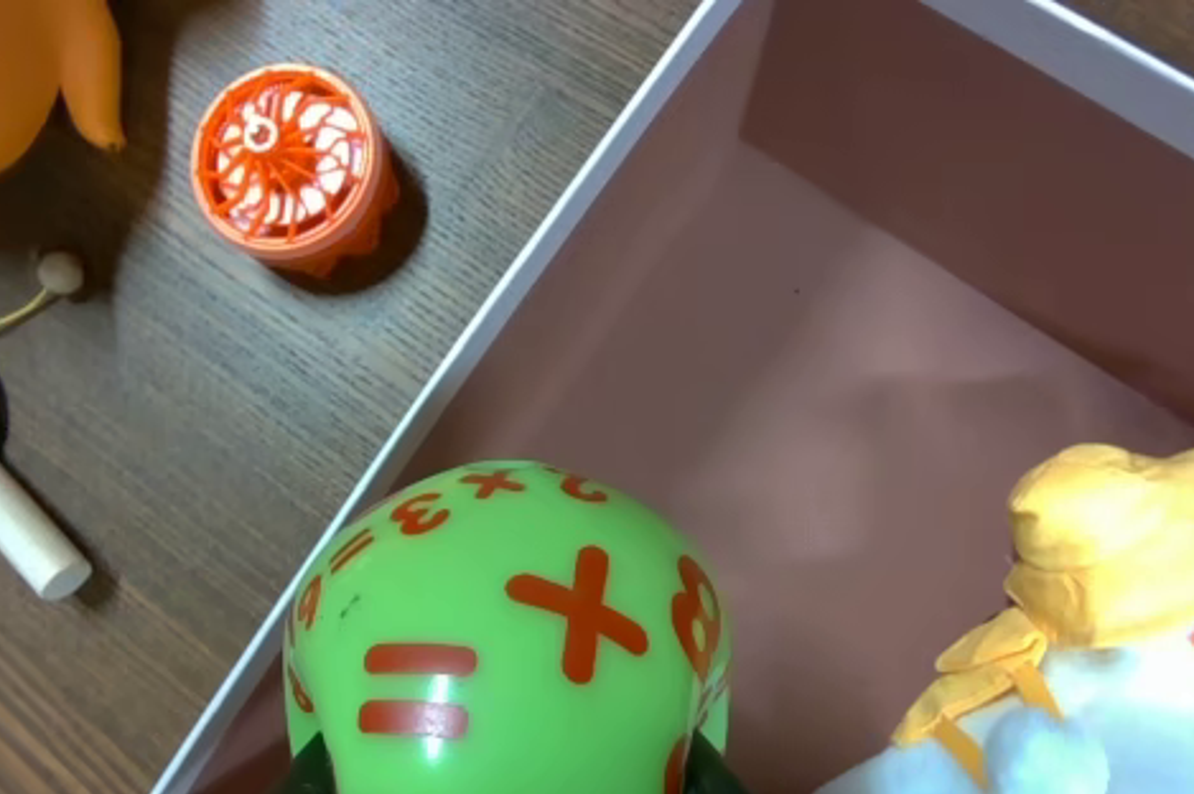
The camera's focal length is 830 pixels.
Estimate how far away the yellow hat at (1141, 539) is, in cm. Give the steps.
Physical size ≈ 3.6 cm
Endpoints: (1140, 455), (1143, 636)
Size in pixels = √((1143 - 1140)² + (636 - 455)²) = 181 px
Depth = focal length · physical size / size in pixels = 830 · 3.6 / 181 = 16.5 cm
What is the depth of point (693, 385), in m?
0.218
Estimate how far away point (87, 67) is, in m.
0.222
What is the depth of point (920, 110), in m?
0.162
